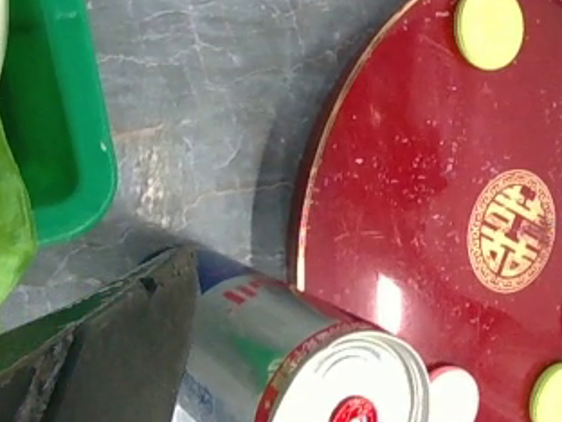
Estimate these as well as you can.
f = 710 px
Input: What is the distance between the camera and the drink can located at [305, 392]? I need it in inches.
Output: 7.1 inches
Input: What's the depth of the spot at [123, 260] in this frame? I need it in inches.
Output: 11.6 inches
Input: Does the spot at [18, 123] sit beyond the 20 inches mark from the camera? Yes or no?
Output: no
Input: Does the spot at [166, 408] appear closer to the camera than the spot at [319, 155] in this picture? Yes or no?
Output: yes
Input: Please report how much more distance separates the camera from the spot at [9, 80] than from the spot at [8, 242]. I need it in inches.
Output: 1.9 inches
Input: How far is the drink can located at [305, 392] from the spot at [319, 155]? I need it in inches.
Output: 5.3 inches
